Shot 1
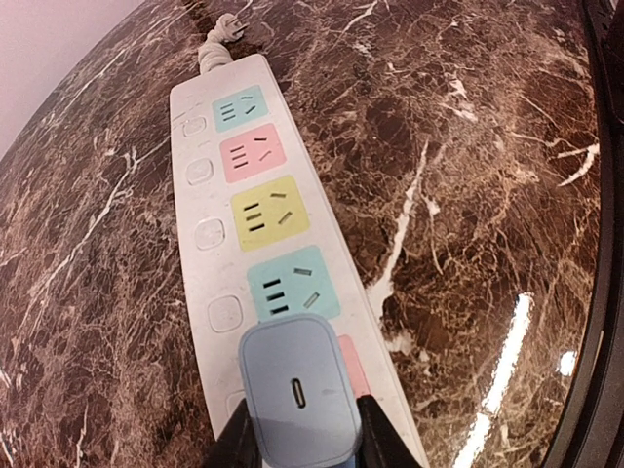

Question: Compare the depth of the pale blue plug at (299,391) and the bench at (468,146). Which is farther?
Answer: The bench.

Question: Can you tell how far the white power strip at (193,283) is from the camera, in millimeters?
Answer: ~149 mm.

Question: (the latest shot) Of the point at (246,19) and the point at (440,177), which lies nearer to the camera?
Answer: The point at (440,177).

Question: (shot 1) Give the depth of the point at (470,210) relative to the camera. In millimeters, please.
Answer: ~166 mm.

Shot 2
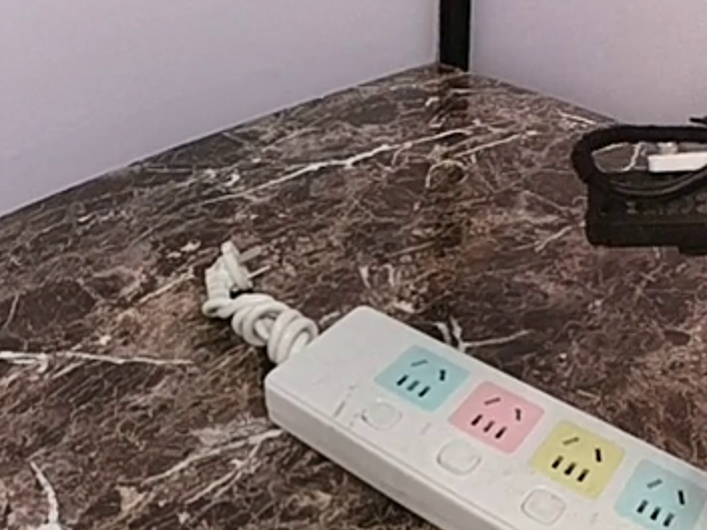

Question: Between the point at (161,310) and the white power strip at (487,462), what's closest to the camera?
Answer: The white power strip at (487,462).

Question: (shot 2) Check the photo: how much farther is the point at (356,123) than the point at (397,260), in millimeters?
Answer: ~200 mm.

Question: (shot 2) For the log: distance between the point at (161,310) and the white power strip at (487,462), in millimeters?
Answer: ~235 mm.

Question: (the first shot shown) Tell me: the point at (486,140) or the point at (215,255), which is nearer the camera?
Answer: The point at (215,255).

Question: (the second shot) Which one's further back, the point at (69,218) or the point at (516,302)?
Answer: The point at (69,218).

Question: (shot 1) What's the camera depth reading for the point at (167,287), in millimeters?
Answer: ~192 mm.

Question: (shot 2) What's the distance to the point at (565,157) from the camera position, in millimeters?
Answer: ~597 mm.

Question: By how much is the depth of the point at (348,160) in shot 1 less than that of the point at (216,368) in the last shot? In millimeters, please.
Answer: 176 mm.

